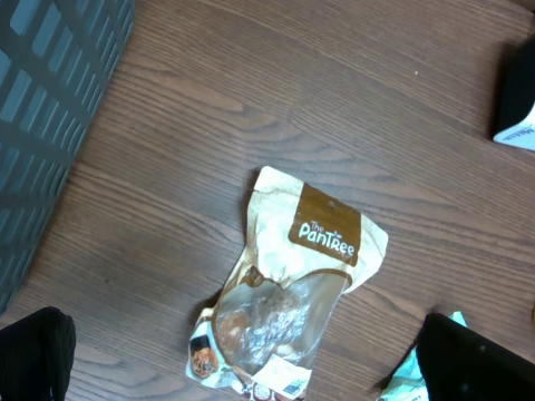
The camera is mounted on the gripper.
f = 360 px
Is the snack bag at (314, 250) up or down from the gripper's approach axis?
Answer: down
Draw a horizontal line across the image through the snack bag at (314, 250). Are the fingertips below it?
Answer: yes
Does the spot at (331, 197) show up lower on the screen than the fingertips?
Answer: no
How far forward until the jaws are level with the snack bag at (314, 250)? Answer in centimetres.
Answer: 20.9 centimetres
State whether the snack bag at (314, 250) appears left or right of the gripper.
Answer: right
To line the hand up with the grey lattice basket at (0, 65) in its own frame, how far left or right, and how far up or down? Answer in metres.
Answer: 0.109 metres left; 0.056 metres up
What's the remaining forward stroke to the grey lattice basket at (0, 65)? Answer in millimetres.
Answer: 101 millimetres
